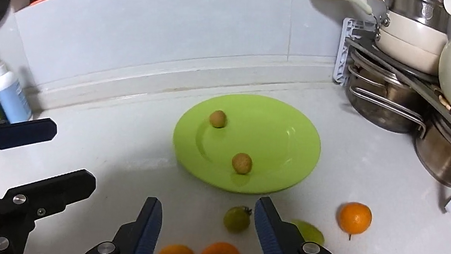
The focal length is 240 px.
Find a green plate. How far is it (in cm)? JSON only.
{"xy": [298, 143], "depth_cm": 34.4}
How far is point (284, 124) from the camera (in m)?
0.383
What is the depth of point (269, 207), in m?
0.107
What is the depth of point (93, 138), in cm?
38.8
